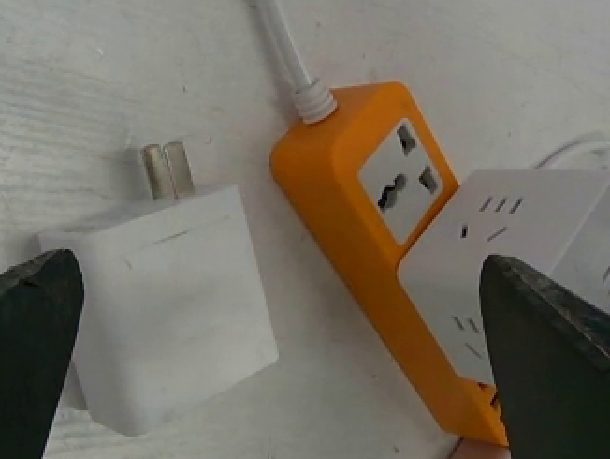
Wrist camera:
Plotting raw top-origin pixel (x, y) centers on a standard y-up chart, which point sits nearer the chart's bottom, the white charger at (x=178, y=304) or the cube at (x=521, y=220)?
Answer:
The cube.
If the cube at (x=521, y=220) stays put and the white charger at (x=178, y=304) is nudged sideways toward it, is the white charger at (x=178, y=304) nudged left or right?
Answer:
Right.
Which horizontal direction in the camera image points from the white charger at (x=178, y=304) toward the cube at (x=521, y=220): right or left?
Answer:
Right.
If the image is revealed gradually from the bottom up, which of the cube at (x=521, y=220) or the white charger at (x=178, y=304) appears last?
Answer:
The cube.
